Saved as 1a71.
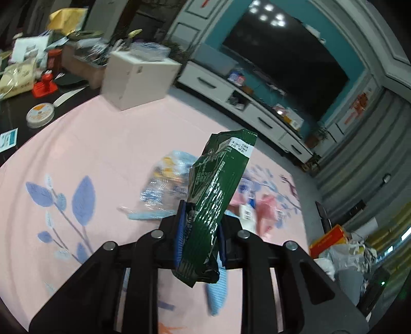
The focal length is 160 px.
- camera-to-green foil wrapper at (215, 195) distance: 10 cm
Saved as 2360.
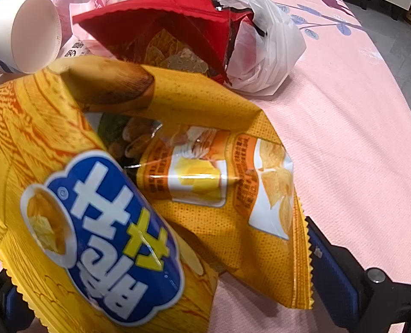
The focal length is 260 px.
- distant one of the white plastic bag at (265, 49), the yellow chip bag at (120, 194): The white plastic bag
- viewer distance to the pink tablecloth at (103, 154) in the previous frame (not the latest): 23 cm
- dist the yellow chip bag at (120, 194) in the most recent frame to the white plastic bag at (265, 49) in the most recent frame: 15 cm
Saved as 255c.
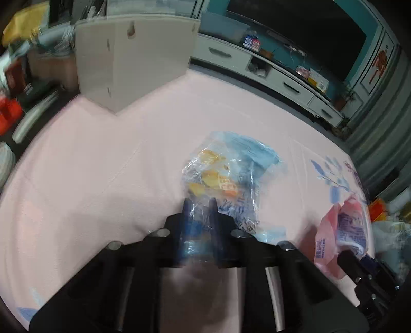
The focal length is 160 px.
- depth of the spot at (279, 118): 29 cm
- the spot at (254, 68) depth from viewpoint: 135 cm
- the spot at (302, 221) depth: 16 cm
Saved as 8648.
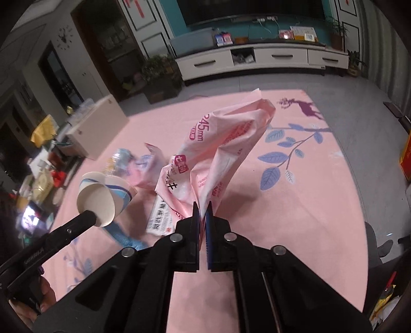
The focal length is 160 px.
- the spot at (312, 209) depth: 17 cm
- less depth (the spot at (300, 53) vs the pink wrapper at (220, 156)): The pink wrapper at (220, 156)
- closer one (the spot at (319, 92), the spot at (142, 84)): The spot at (319, 92)
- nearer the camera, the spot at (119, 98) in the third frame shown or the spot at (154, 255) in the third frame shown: The spot at (154, 255) in the third frame shown
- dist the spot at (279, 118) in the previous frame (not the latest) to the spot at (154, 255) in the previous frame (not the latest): 33 cm
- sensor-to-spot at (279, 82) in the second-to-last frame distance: 136 cm
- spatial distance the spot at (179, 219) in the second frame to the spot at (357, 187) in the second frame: 14 cm
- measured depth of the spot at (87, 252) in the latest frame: 21 cm
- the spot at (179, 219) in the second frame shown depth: 10 cm
